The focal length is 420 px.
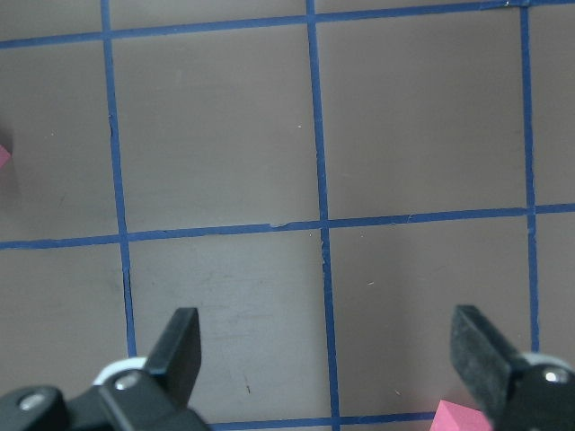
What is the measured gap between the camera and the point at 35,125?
1.609 ft

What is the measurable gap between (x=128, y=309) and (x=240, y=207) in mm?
181

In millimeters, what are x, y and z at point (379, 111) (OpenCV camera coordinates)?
(97, -117, 481)

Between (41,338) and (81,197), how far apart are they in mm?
178

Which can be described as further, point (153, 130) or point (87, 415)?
point (153, 130)

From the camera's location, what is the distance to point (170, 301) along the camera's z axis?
1.635 feet

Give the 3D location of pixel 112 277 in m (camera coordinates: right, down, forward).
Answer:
(-0.216, 0.075, 0.498)

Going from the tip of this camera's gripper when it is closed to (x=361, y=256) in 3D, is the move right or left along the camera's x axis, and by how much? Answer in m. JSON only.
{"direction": "right", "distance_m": 0.066}

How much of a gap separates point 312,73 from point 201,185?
182mm

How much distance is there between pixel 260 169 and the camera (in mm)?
488

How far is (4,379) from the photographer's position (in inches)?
19.99

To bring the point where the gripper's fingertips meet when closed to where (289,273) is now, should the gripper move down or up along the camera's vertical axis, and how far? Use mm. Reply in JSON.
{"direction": "down", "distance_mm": 31}

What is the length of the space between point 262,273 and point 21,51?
382 mm

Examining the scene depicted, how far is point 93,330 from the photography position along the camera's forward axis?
50.2 cm

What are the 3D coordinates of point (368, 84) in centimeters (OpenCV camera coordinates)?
(8.4, -14.8, 48.0)

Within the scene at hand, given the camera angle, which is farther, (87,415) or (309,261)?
(309,261)

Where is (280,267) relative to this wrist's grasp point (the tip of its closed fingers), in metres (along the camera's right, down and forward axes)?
(-0.028, 0.024, 0.334)

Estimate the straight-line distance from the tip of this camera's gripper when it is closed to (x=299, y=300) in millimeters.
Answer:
341

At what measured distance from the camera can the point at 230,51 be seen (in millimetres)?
481

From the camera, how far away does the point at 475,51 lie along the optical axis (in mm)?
475

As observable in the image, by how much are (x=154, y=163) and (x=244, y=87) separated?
138 mm

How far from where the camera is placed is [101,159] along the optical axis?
0.491 meters

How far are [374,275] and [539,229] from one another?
197 mm

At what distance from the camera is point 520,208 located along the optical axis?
1.585 feet
